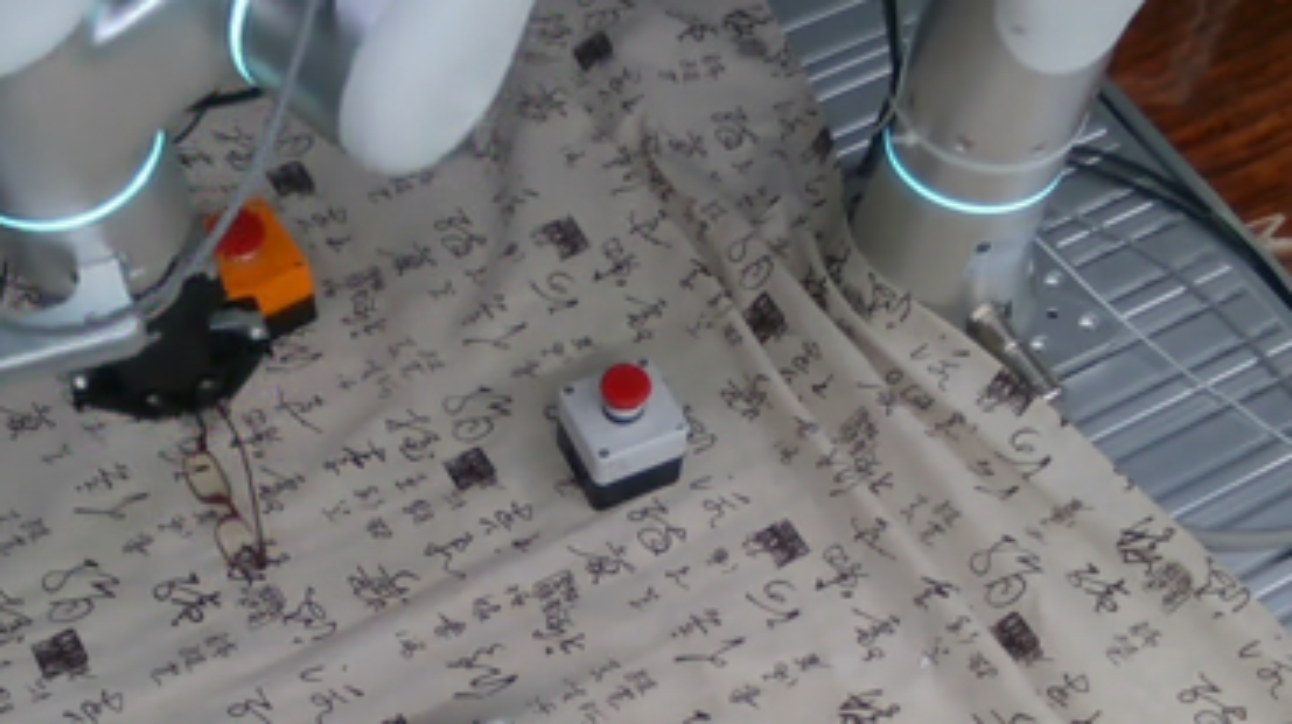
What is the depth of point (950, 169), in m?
1.06
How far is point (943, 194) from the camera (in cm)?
107.6
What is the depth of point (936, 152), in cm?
105.2
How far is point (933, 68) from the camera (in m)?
1.01
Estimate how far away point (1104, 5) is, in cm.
92.7
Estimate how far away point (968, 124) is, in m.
1.02
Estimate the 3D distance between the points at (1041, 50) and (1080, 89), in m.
0.06
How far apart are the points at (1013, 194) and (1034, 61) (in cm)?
12.1
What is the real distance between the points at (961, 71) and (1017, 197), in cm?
11.3
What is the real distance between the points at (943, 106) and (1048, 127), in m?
0.07
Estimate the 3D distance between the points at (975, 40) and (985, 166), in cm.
9.7
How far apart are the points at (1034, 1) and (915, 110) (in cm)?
14.1
